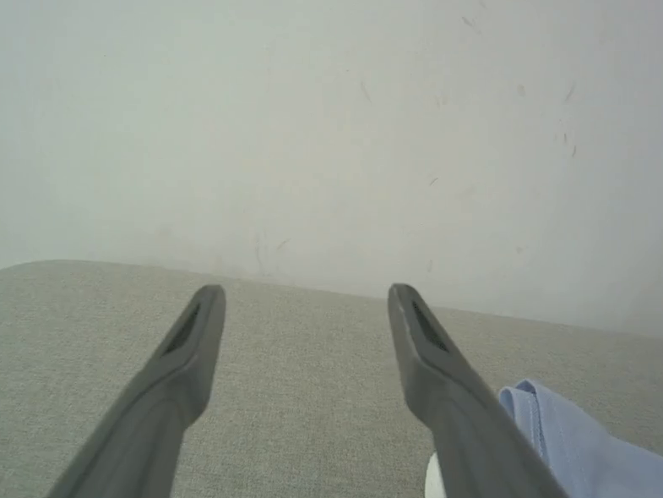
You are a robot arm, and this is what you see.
Query: Need depth of the pale wall @ column 323, row 95 from the camera.
Result: 21.5 inches.
Query: Tell me the distance from the viewpoint to the spot at pixel column 205, row 322.
Result: 3.5 inches.
Query: Camera-wise, the spot at pixel column 545, row 362 or the spot at pixel column 193, row 263, which is closer?
Result: The spot at pixel column 545, row 362.
Query: I'd like the distance from the camera to the spot at pixel column 265, row 496.
Result: 9.3 inches.
Query: The pale wall @ column 323, row 95 to the spot at pixel column 105, row 221, how far?
Result: 15.2 inches.
Query: How far away does the spot at pixel column 105, row 208 sit from the point where this was shot?
Result: 24.5 inches.
